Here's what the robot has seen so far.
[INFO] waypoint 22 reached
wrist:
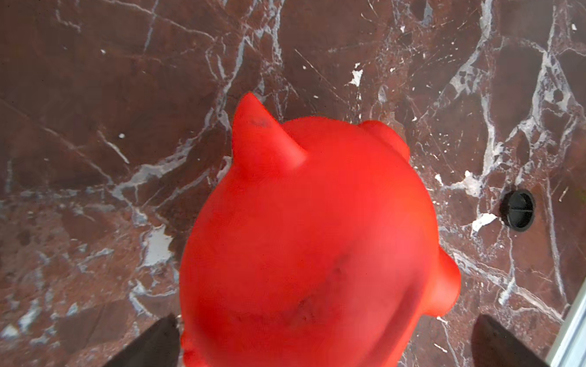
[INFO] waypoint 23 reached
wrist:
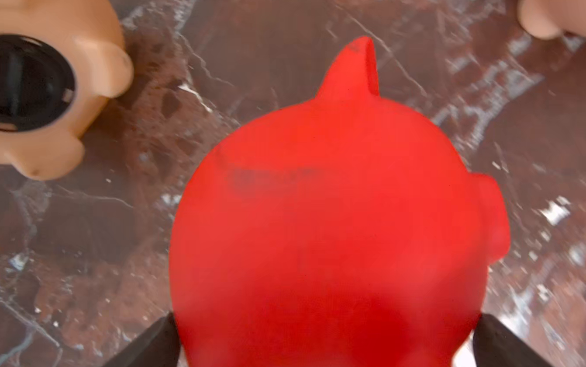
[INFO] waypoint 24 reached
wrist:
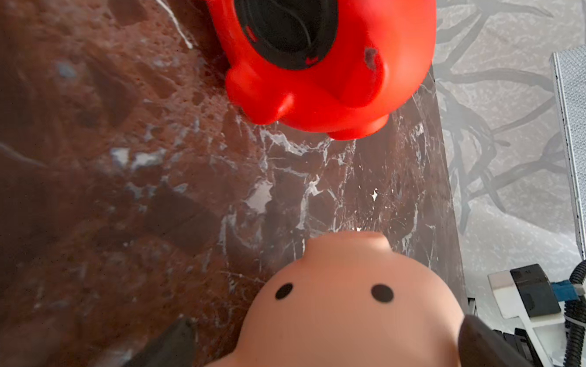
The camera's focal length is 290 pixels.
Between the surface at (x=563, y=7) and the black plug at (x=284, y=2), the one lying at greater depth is the surface at (x=563, y=7).
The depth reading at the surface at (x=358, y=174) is 10.5 inches.
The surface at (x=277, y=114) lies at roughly 5.2 inches from the camera.
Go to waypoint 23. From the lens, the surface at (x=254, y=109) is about 7.4 inches away.
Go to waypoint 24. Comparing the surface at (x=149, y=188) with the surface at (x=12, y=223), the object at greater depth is the surface at (x=149, y=188).
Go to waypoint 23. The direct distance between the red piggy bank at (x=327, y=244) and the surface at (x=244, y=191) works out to 1.1 inches.
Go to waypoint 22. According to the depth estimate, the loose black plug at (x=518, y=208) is 9.4 inches from the camera.
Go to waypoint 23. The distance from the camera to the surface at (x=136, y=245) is 7.8 inches.
